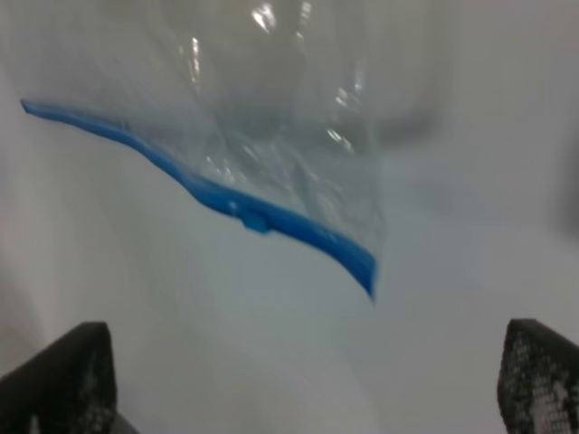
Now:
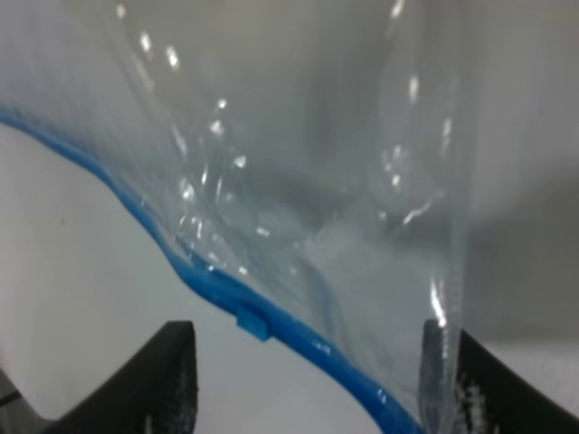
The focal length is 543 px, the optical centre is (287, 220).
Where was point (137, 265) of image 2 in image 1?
[163, 222]
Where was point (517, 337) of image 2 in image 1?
[437, 201]
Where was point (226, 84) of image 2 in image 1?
[224, 46]
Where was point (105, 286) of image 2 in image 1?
[136, 249]
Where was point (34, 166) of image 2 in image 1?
[74, 152]
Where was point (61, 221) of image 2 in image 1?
[97, 198]
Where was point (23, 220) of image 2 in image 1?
[63, 204]
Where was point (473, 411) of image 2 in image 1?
on the gripper
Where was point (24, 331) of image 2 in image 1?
[65, 313]
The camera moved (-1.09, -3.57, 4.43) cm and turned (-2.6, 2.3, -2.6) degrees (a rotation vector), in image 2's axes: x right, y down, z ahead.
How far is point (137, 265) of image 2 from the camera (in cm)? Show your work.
In image 1: (163, 222)
Lens distortion: small
Without the rotation = (163, 222) rotated by (2.6, -2.3, 2.6) degrees = (140, 191)
Parallax in y = 191 - 265 = -74 px
Pixels from centre = 191 - 220 = -29 px
Depth = (focal length · move down - pixels from centre · move ahead) / parallax = (543 · (-3.57) - (-29) · 4.43) / (-74) = (-1938.51 - (-128.47)) / (-74) = -1810.04 / (-74) = 24.5 cm
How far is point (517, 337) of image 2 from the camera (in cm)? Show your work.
In image 1: (437, 201)
Lens distortion: small
Without the rotation = (437, 201) rotated by (2.6, -2.3, 2.6) degrees = (415, 183)
Parallax in y = 183 - 337 = -154 px
Pixels from centre = 183 - 220 = -37 px
Depth = (focal length · move down - pixels from centre · move ahead) / parallax = (543 · (-3.57) - (-37) · 4.43) / (-154) = (-1938.51 - (-163.91)) / (-154) = -1774.6 / (-154) = 11.5 cm
